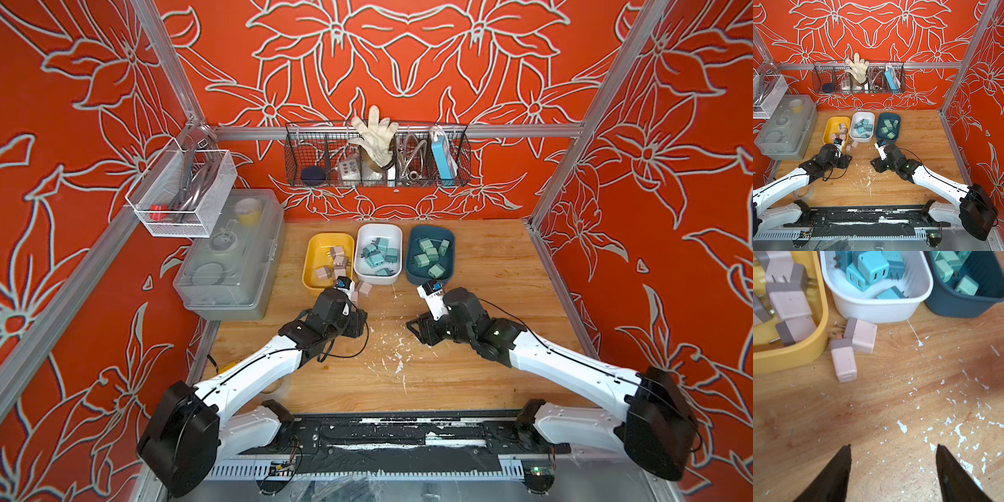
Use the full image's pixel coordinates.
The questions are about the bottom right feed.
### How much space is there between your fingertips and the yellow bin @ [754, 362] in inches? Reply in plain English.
Measured at the fingertips, my distance to the yellow bin @ [754, 362] is 6.1 inches.

